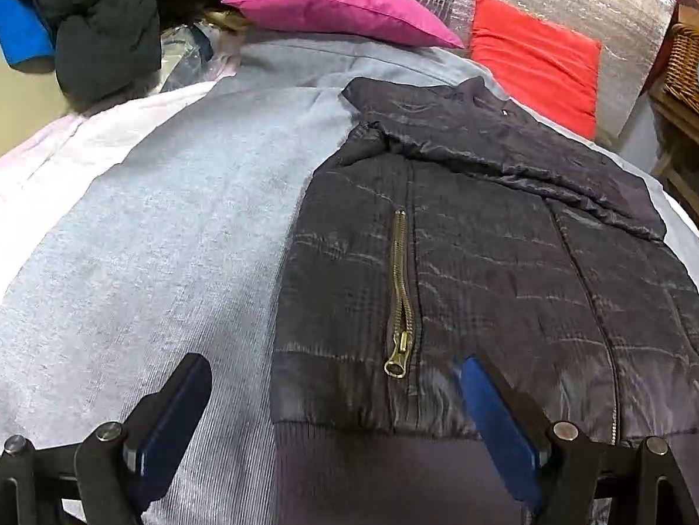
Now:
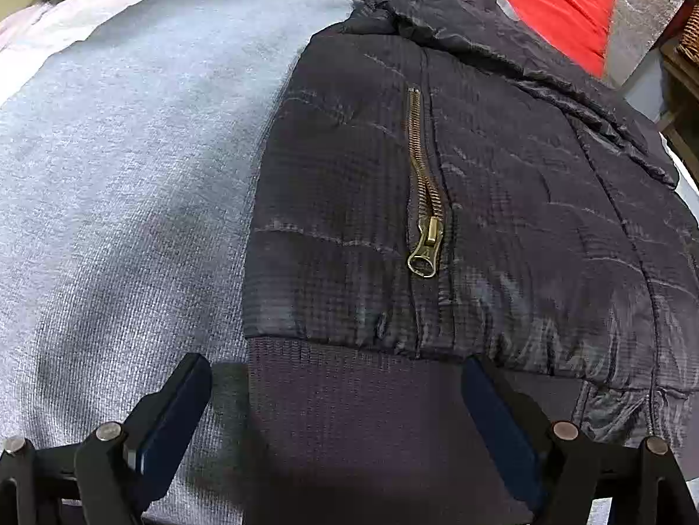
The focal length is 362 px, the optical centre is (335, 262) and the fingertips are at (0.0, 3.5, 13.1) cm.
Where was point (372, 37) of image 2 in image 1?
[365, 163]
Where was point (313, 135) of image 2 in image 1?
[316, 273]
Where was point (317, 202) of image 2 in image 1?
[318, 329]
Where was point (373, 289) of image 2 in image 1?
[357, 390]
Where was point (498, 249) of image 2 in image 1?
[458, 349]
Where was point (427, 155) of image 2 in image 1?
[407, 275]
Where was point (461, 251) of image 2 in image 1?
[425, 355]
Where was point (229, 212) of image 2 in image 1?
[257, 335]
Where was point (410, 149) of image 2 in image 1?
[393, 272]
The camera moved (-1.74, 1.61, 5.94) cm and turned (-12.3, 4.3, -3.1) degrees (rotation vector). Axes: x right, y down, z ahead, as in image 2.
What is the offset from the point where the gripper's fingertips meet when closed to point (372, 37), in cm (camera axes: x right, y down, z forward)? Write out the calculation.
Same point in image 1: (365, 163)
Lens distortion: too large to triangulate
Depth ≈ 23.1 cm
Right of the camera ≈ 2.8 cm
Down from the camera ≈ -16.7 cm
Offset = (right, down, depth) - fingertips = (2.8, -16.7, 23.1) - (0.0, 3.5, 13.1) = (2.8, -20.2, 10.0) cm
Between the fingers? no
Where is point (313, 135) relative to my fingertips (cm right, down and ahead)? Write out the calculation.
Same point in image 1: (316, 273)
Lens distortion: too large to triangulate
Depth ≈ 15.6 cm
Right of the camera ≈ -1.0 cm
Down from the camera ≈ -5.7 cm
Offset = (right, down, depth) - fingertips = (-1.0, -5.7, 15.6) - (0.0, 3.5, 13.1) = (-1.0, -9.2, 2.5) cm
Between the fingers? no
